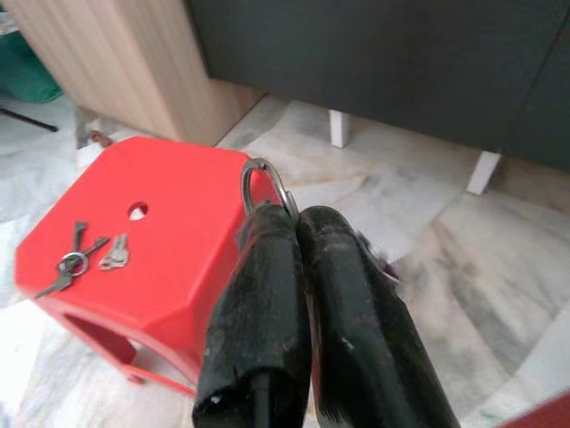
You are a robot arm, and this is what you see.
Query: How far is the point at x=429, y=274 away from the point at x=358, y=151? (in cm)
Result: 43.0
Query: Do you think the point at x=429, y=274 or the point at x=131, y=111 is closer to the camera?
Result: point at x=429, y=274
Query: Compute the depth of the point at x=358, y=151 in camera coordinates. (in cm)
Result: 108.3
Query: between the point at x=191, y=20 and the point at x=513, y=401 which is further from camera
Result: point at x=191, y=20
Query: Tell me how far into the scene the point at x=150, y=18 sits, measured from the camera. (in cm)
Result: 83.5
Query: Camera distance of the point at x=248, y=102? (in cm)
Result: 123.9
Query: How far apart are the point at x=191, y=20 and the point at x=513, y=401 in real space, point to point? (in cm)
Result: 110.1
